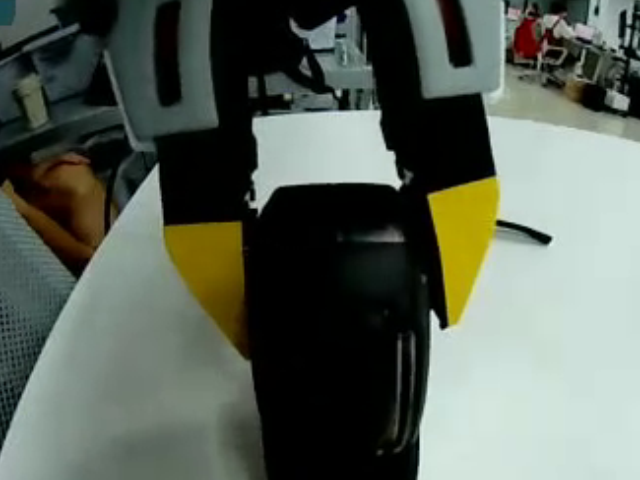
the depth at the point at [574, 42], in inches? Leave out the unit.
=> 139.6
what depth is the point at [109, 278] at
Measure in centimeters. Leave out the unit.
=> 22.7
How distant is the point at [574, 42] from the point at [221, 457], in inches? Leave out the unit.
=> 194.5
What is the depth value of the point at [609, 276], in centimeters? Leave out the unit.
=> 21.2
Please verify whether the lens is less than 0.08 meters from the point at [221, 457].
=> no
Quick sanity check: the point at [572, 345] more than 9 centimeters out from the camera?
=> yes
